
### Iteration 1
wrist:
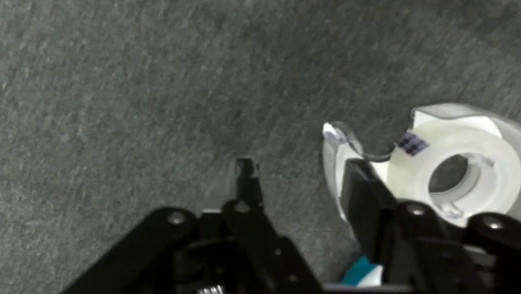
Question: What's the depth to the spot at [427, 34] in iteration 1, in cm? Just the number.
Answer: 17


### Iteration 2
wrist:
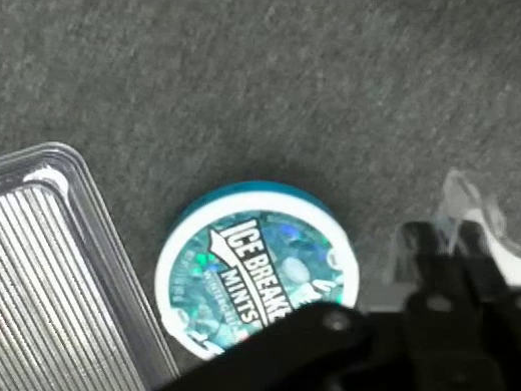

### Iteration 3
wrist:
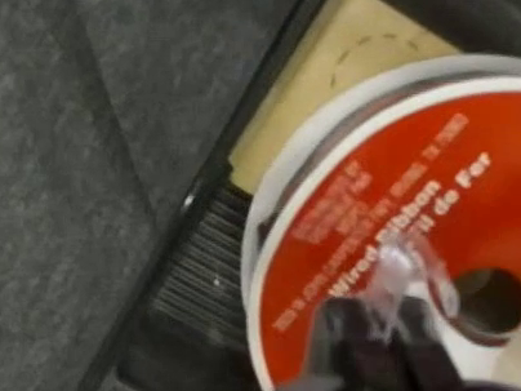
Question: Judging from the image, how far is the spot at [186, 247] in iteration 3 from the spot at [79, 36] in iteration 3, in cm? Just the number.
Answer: 6

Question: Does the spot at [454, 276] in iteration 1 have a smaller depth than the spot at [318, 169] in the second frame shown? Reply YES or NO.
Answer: YES.

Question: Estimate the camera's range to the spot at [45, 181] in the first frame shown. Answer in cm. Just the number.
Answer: 18

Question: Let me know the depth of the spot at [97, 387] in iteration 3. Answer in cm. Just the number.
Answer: 24

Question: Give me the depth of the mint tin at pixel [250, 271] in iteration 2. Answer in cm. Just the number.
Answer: 27

